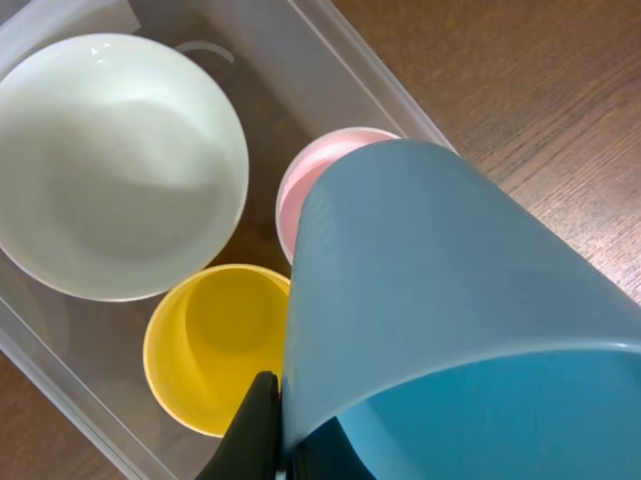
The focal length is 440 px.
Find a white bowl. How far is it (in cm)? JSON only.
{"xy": [111, 166], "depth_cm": 23.7}
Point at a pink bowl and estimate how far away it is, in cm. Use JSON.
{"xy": [343, 140], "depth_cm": 18.5}
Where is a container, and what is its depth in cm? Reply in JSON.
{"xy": [307, 84], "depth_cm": 27.7}
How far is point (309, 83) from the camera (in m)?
0.277
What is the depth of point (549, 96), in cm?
29.3
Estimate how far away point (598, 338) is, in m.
0.061
